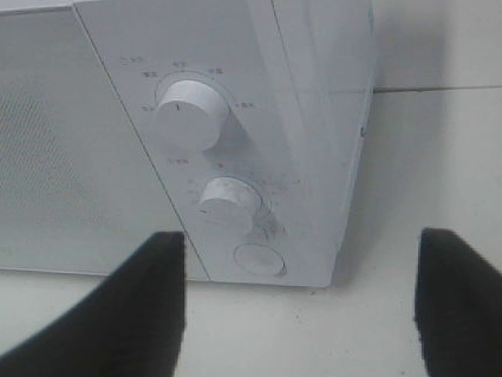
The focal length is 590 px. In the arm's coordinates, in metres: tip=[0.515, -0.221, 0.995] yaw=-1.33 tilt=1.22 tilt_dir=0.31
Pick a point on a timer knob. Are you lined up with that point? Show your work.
Timer knob: pixel (190, 111)
Spot straight below the gripper: below the picture
Error right in the picture: about -0.070 m
Error up in the picture: about 0.162 m
Picture right, in the arm's axes = (cos(yaw), sin(yaw)) = (cos(-1.33), sin(-1.33)) = (0.238, -0.971)
Picture up, in the arm's axes = (-sin(yaw), cos(yaw)) = (0.971, 0.238)
Move = error right * picture right + error up * picture up = -0.070 * (0.238, -0.971) + 0.162 * (0.971, 0.238) = (0.141, 0.107) m
New position = tip + move = (0.515, -0.221) + (0.141, 0.107) = (0.656, -0.114) m
Length of the move = sqrt(0.141^2 + 0.107^2) = 0.177 m
Lined up (within 0.02 m)? 0.177 >= 0.02, so no
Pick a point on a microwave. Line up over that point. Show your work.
Microwave: pixel (149, 46)
Spot straight below the gripper: below the picture
Error right in the picture: about -0.085 m
Error up in the picture: about 0.183 m
Picture right, in the arm's axes = (cos(yaw), sin(yaw)) = (cos(-1.33), sin(-1.33)) = (0.238, -0.971)
Picture up, in the arm's axes = (-sin(yaw), cos(yaw)) = (0.971, 0.238)
Move = error right * picture right + error up * picture up = -0.085 * (0.238, -0.971) + 0.183 * (0.971, 0.238) = (0.157, 0.126) m
New position = tip + move = (0.515, -0.221) + (0.157, 0.126) = (0.672, -0.095) m
Length of the move = sqrt(0.157^2 + 0.126^2) = 0.201 m
Already lined up (within 0.02 m)? 0.201 >= 0.02, so no
